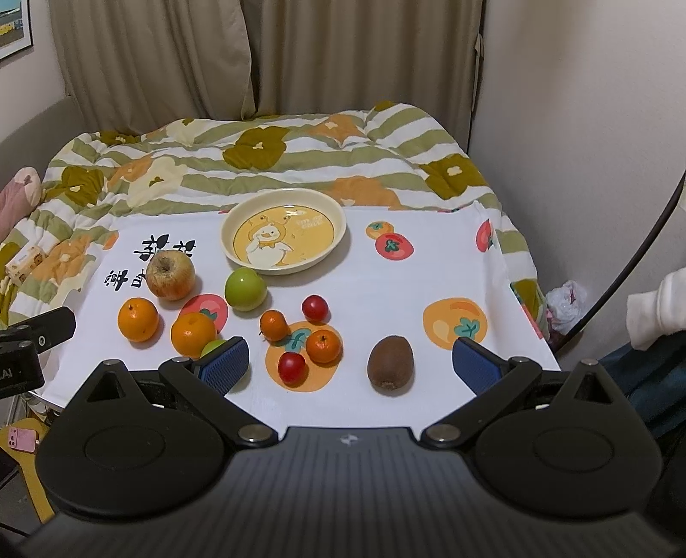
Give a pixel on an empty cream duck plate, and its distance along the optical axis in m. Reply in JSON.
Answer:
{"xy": [284, 230], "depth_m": 0.512}

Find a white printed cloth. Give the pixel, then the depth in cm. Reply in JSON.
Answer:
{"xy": [386, 283], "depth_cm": 44.1}

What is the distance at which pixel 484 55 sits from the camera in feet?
3.666

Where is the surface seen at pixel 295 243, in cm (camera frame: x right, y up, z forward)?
(-7.9, 3.1, 49.0)

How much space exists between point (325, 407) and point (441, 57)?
4.876 ft

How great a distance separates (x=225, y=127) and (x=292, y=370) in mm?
1188

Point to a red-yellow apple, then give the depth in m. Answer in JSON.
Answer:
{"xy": [170, 274], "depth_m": 0.378}

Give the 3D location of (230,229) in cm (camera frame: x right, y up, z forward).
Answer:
(-18.8, 5.6, 49.3)

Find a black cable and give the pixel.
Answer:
(633,265)

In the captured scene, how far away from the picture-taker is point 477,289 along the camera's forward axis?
0.432m

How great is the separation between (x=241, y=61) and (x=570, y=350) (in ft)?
5.146

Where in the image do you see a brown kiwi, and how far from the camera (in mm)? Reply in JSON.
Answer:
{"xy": [389, 363], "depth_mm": 319}

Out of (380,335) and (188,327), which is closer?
(188,327)

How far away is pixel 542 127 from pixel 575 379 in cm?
109.5

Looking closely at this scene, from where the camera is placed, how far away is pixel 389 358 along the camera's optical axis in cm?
32.4

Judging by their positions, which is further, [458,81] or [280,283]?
[458,81]

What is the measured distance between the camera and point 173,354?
352 millimetres

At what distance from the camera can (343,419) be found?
12.05 inches

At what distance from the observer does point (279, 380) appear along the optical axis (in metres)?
0.337

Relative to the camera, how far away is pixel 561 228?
2.714ft

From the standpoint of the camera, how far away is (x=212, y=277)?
1.465 feet

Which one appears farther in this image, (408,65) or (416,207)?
(408,65)
